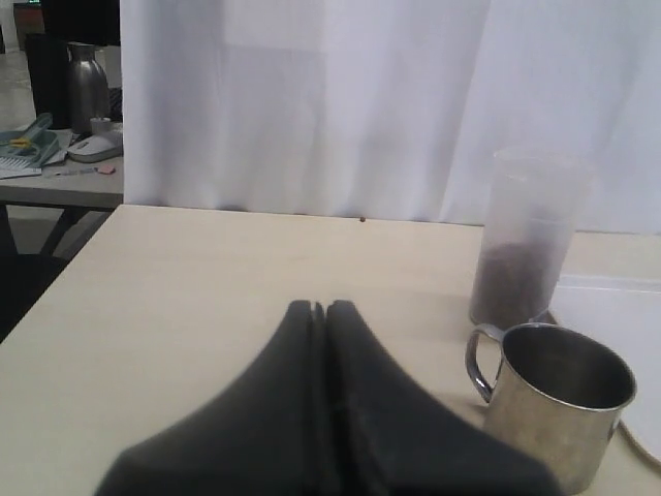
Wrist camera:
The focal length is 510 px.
Operator: Find the depth of the surface at column 363, row 219. [cm]
Robot: roughly 70.5cm
Operator: How far off is the surface at column 344, row 137 from whoever took this picture, in cm?
Robot: roughly 65.9cm
Operator: How far back from the lens is the surface at column 183, row 66, in cm?
Robot: roughly 61.7cm
Operator: How far is the surface at column 472, row 416 from where the picture was taken, in cm?
Robot: roughly 39.2cm
Operator: Camera distance of the surface at column 322, row 274, in cm?
Robot: roughly 56.5cm
Operator: Estimate the real-world distance between the surface at column 472, row 416 and the surface at column 515, row 321. [cm]
Robot: roughly 11.5cm
